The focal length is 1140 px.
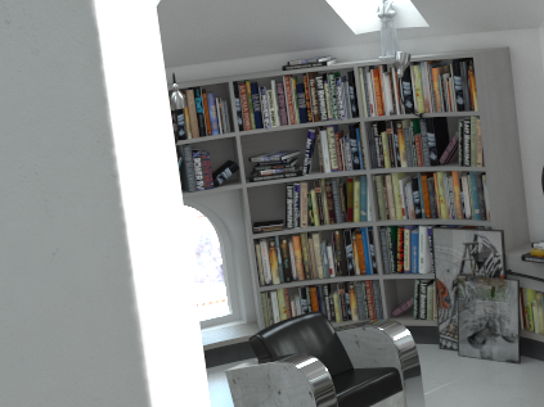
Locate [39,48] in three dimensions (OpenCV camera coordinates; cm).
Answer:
(-51, -34, 250)

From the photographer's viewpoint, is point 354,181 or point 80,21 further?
point 354,181

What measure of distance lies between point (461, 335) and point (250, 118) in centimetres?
215

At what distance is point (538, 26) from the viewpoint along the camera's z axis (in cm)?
737

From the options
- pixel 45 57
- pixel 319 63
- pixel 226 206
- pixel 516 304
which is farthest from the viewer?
pixel 226 206

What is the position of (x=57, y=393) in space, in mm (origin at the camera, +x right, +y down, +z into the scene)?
(-471, 416, 2581)

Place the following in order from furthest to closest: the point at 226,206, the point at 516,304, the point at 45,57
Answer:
1. the point at 226,206
2. the point at 516,304
3. the point at 45,57

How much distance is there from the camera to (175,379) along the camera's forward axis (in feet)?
9.06

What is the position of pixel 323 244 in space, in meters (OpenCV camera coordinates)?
(0.38, 0.30, 8.32)

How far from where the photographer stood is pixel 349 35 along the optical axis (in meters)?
8.19

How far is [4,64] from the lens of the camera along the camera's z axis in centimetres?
245

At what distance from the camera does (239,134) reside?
8.18 metres

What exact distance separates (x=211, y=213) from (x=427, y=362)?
203 cm

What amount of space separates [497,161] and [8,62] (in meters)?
5.55

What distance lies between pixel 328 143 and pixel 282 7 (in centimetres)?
107

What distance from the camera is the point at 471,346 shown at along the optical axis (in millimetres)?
7773

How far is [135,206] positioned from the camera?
2.67 metres

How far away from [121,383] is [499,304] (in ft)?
17.3

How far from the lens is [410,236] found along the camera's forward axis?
8.12m

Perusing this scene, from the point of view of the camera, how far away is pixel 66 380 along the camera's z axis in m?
2.59

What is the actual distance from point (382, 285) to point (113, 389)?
18.8 feet

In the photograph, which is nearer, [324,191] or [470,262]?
[470,262]
